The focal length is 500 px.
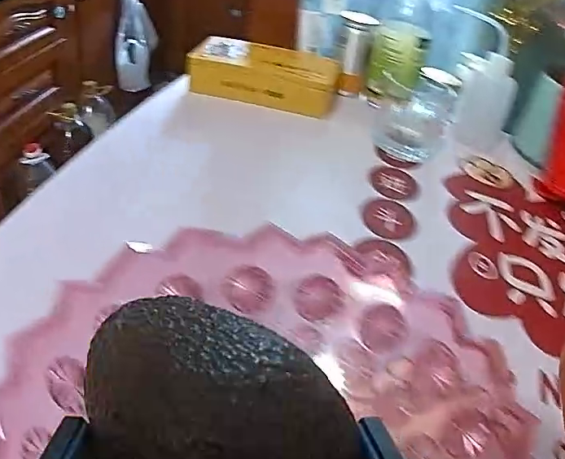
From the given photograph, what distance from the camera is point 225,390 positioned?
90 millimetres

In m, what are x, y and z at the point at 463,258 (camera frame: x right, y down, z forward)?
(0.168, 0.023, 0.443)

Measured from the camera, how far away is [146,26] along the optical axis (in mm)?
1798

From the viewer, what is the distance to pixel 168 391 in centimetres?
9.0

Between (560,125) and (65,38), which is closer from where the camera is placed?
(560,125)

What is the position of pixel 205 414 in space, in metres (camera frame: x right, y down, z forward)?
(-0.014, 0.034, 0.086)

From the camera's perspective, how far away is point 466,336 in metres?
0.275

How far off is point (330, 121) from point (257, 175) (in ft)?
0.550

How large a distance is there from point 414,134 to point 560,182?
19.4cm

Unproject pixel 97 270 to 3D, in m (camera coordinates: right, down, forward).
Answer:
(-0.138, 0.029, 0.356)

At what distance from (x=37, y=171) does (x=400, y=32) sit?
1.170m

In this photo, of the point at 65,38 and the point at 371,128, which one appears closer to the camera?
the point at 371,128

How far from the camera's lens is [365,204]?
48.1 centimetres

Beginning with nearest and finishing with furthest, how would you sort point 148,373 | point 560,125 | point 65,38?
1. point 148,373
2. point 560,125
3. point 65,38

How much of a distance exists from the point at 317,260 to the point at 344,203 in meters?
0.174

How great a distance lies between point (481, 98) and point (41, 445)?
24.18 inches

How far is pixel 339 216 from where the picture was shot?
457 mm

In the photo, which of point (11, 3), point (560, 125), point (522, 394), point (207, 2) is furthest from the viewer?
point (207, 2)

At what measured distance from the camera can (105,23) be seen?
5.367 feet

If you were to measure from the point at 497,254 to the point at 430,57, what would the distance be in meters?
0.372

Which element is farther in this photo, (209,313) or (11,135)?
(11,135)

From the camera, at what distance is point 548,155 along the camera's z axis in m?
0.574

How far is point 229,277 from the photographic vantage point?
0.304m
